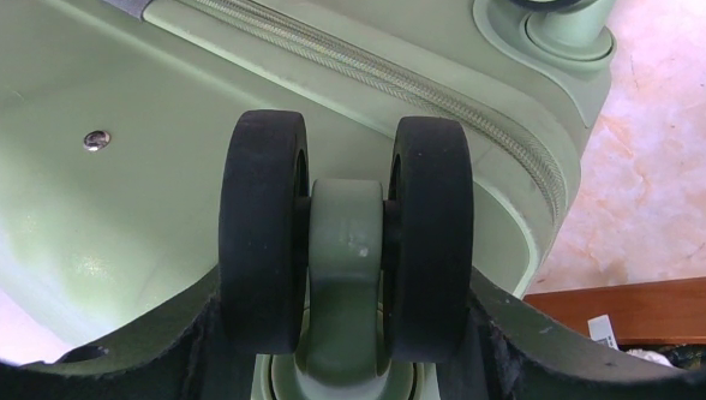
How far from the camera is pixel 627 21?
25.3cm

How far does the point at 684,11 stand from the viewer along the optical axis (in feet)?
0.78

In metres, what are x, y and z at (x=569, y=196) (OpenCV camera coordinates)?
(0.085, -0.002, 0.205)

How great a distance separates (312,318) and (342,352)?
0.01 meters

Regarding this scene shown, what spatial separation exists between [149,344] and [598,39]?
9.30 inches

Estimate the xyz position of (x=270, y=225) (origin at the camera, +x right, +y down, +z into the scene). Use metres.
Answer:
(-0.015, 0.005, 0.096)

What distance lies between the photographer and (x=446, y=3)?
10.02 inches

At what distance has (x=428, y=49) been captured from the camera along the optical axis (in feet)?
0.75

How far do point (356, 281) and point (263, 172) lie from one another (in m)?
0.03

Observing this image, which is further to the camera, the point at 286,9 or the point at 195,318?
the point at 286,9

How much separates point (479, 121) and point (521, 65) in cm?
5.8

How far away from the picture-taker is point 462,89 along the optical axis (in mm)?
204

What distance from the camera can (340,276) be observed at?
10.7 cm

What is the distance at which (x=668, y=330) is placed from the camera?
0.32 meters

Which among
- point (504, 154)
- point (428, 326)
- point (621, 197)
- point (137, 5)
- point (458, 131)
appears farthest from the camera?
point (621, 197)

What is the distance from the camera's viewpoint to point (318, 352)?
115mm

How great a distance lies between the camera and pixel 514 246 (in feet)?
0.57

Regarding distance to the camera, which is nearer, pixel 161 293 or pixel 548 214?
pixel 161 293

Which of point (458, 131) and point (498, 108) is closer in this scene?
point (458, 131)

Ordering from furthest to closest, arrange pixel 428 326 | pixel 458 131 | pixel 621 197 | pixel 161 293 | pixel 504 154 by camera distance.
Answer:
pixel 621 197, pixel 504 154, pixel 161 293, pixel 458 131, pixel 428 326

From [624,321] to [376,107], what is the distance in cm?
26.4

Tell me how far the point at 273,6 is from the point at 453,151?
0.15 m

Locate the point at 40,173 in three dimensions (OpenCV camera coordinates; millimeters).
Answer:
(-111, -9, 180)
